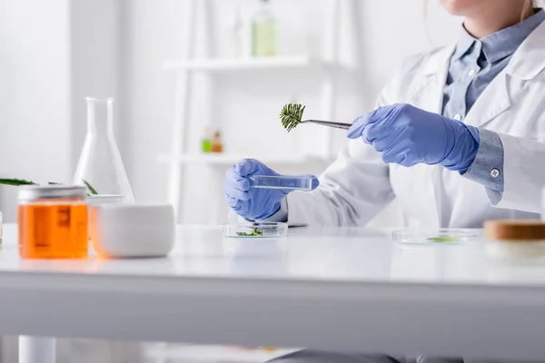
* **the jar with orange liquid at [53, 221] measured width:** 7cm
* **far object the jar with orange liquid at [53, 221] vs the petri dish at [436, 236]:** The petri dish
* **the blue latex glove at [418, 137] vs the white plastic container at [133, 230] nearer camera:** The white plastic container
